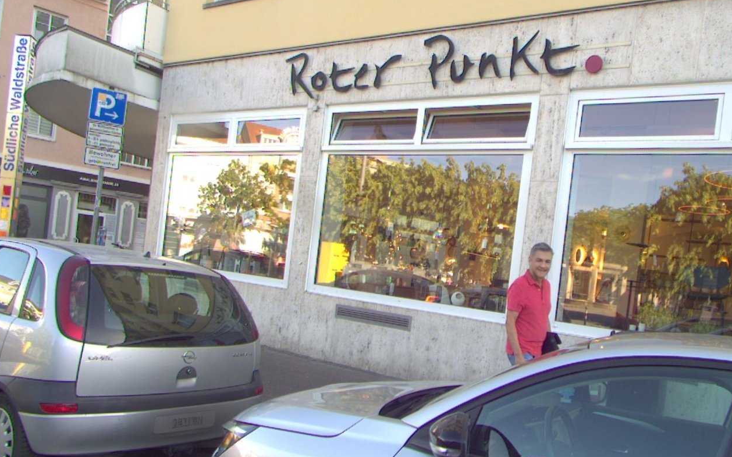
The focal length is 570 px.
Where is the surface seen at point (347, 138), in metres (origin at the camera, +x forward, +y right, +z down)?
(8.86, -0.25, -1.28)

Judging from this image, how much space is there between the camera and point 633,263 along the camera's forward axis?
10.6 metres

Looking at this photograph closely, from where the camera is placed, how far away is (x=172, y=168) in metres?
10.7

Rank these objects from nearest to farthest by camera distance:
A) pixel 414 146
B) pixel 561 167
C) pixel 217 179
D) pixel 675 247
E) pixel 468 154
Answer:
pixel 561 167 → pixel 468 154 → pixel 414 146 → pixel 217 179 → pixel 675 247

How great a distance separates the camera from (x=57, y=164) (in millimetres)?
26129

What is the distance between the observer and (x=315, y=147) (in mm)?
8545

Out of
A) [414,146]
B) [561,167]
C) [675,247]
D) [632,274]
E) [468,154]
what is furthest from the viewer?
[675,247]

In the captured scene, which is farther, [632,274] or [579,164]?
[632,274]

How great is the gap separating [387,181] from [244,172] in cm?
368

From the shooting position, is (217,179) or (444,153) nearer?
(444,153)

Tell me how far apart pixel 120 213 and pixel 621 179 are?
74.1ft

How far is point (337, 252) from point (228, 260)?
383 cm

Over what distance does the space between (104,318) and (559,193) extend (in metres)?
4.63

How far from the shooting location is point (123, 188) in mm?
27284

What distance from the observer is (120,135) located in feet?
27.0

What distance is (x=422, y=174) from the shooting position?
15640 mm

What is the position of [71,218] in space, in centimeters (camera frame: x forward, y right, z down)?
(2634, -1229, -28)

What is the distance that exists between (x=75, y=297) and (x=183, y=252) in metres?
7.28

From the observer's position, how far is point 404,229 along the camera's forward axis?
3001cm

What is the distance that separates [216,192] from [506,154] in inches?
261

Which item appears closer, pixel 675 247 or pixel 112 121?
pixel 112 121

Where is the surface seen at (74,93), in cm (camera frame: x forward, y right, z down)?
(1068, -484, -215)

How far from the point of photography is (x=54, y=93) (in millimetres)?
10925
